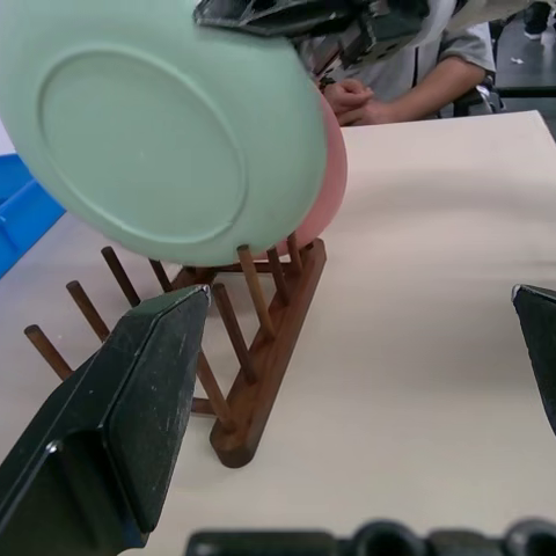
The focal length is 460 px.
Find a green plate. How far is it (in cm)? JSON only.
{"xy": [175, 133], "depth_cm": 22.8}
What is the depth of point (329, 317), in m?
0.348
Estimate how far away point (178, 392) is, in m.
0.082
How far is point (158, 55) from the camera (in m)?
0.199
